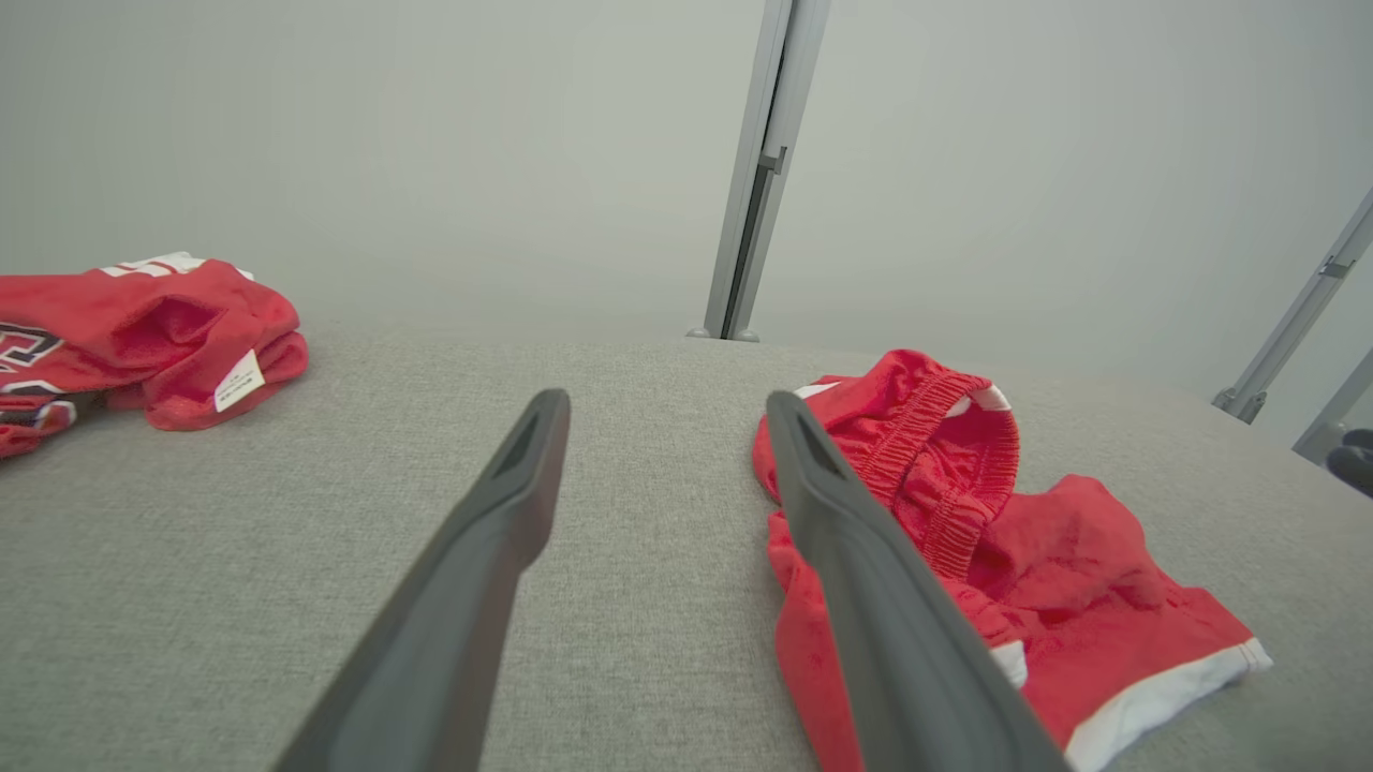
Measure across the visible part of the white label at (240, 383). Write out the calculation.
Actual size ≈ 2.9 cm
Edges: (216, 408), (258, 366)
Size in the image = √((258 − 216)² + (408 − 366)²) = 59 px
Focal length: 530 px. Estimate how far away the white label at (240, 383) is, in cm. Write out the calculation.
Depth = focal length × actual size / size in the image = 530 × 2.9 / 59 = 26.1 cm
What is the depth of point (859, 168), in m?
0.69
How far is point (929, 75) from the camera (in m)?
0.64
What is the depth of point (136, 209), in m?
0.58
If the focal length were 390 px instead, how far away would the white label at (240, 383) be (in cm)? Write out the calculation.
Depth = focal length × actual size / size in the image = 390 × 2.9 / 59 = 19.2 cm
